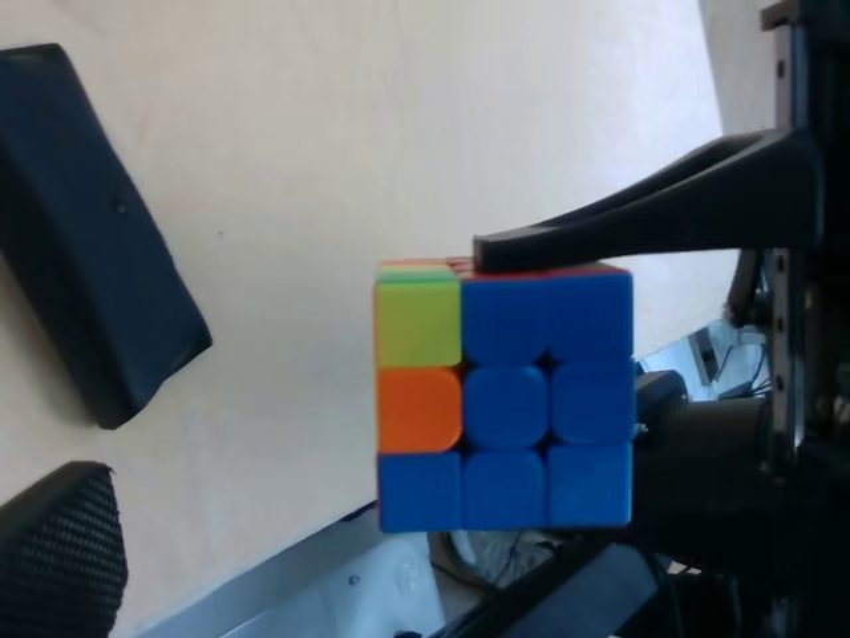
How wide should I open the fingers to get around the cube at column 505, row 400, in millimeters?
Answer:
49 mm
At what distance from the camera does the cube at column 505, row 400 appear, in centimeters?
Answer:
15.4 cm
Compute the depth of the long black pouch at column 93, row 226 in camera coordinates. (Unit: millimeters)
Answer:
362 mm
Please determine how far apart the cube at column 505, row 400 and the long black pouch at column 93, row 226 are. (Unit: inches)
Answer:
10.7 in
